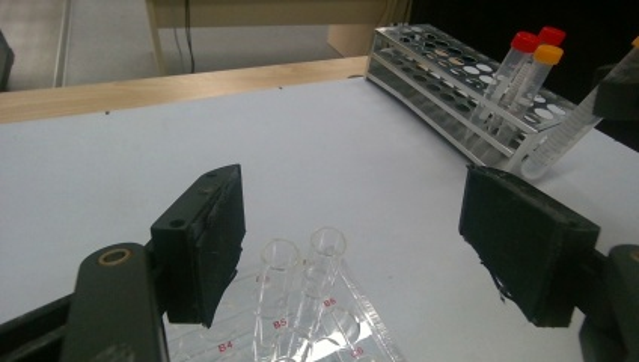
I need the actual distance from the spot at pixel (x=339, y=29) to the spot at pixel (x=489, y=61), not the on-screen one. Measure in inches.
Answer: 80.1in
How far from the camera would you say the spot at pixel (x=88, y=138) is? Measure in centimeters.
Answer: 31.2cm
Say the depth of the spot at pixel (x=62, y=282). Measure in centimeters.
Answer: 21.1cm
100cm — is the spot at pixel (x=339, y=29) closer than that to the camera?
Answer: No
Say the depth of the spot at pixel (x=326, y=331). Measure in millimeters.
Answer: 212mm
